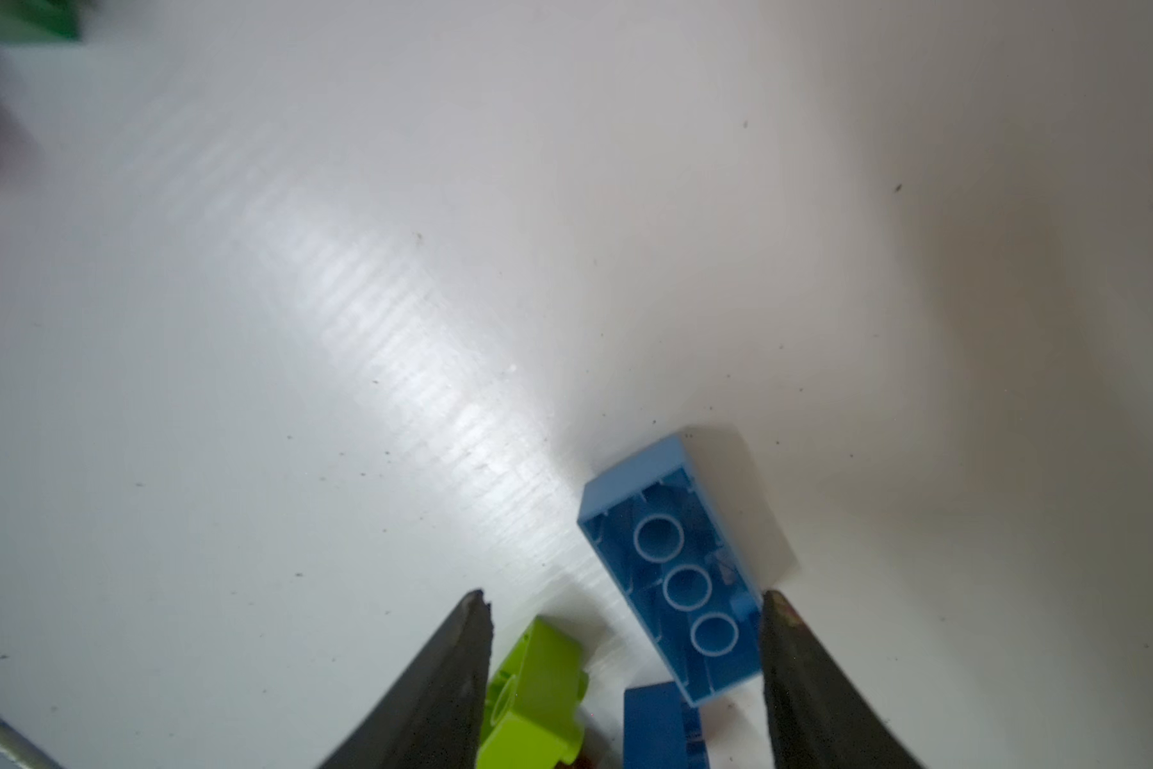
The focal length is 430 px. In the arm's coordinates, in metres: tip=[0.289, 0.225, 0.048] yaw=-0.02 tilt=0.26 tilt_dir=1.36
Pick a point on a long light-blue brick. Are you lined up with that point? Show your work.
Long light-blue brick: at (672, 571)
Spot straight below the gripper: (621, 568)
Error right in the image ≈ 0.013 m
Error up in the image ≈ -0.001 m
Image right, in the arm's axes = (cos(yaw), sin(yaw)) = (cos(-0.02), sin(-0.02)) = (1.000, -0.020)
Image up, in the arm's axes = (-sin(yaw), cos(yaw)) = (0.020, 1.000)
Move = error right * image right + error up * image up = 0.013 * (1.000, -0.020) + (-0.001) * (0.020, 1.000) = (0.013, -0.001) m
Goal = tip + move = (0.289, 0.225) + (0.013, -0.001) = (0.302, 0.224) m
Distance to move = sqrt(0.013^2 + (-0.001)^2) = 0.013 m
Lined up (within 0.02 m)? 0.013 < 0.02, so yes
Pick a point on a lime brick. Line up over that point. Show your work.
Lime brick: at (532, 698)
Spot straight below the gripper: (621, 568)
Error right in the image ≈ -0.025 m
Error up in the image ≈ -0.038 m
Image right, in the arm's axes = (cos(yaw), sin(yaw)) = (cos(-0.02), sin(-0.02)) = (1.000, -0.020)
Image up, in the arm's axes = (-sin(yaw), cos(yaw)) = (0.020, 1.000)
Move = error right * image right + error up * image up = -0.025 * (1.000, -0.020) + (-0.038) * (0.020, 1.000) = (-0.026, -0.037) m
Goal = tip + move = (0.289, 0.225) + (-0.026, -0.037) = (0.263, 0.188) m
Distance to move = sqrt((-0.026)^2 + (-0.037)^2) = 0.045 m
Lined up before moving (within 0.02 m)? 0.045 >= 0.02, so no
